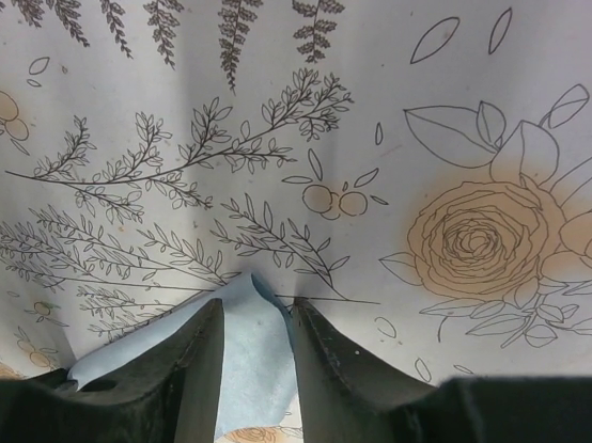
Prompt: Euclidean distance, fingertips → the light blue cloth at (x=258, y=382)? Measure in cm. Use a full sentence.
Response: The straight-line distance between the gripper tips and the light blue cloth at (x=258, y=382) is 4.6 centimeters.

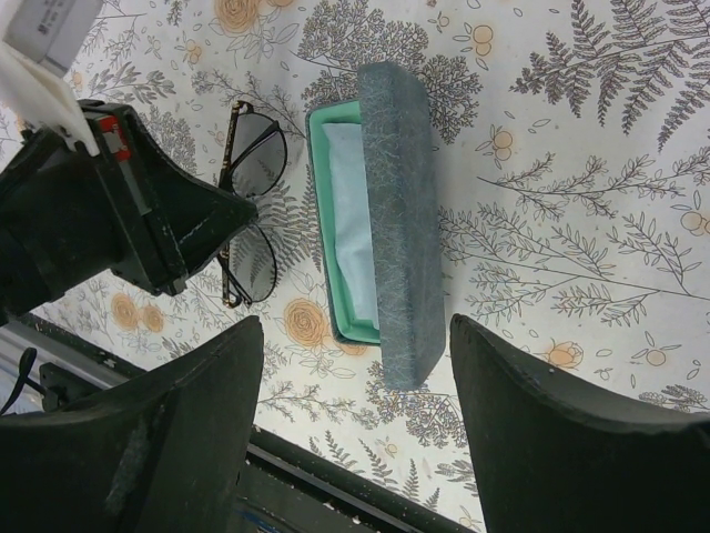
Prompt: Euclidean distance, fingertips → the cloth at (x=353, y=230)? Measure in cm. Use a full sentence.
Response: The straight-line distance between the gripper tips and the cloth at (x=353, y=230) is 16.2 centimeters.

